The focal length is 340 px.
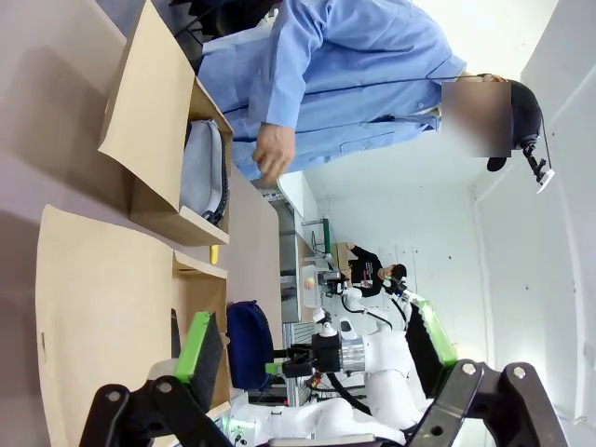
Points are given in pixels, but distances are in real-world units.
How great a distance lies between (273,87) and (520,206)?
3017mm

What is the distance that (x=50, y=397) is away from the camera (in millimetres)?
188

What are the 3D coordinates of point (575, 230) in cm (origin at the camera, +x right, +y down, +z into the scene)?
(205.5, 1.5, 189.3)

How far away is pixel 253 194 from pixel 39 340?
878 millimetres

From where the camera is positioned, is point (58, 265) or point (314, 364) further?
point (314, 364)

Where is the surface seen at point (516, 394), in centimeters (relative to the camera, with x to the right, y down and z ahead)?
(6.6, 5.0, 7.8)

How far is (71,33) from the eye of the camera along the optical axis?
1.018 feet

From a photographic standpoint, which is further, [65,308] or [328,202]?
[328,202]

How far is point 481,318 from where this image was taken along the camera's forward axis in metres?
3.241

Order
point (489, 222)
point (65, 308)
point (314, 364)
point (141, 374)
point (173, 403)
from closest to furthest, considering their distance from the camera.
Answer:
point (173, 403)
point (65, 308)
point (141, 374)
point (314, 364)
point (489, 222)

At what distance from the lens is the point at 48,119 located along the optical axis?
294 mm

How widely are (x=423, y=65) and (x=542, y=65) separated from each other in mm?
2381

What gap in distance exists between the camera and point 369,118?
794 mm

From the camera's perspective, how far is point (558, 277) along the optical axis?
210.2cm

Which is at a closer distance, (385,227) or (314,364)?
(314,364)

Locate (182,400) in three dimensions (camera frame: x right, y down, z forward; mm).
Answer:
(-34, 51, 87)

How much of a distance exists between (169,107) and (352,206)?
378.6 cm

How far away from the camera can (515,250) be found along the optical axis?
2.794m

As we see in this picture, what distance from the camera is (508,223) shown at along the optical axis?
2.919 meters

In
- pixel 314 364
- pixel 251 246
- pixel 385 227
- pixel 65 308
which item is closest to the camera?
pixel 65 308

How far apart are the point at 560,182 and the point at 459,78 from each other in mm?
2136

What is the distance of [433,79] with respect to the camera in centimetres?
72.1

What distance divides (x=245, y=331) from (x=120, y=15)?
170.3 cm
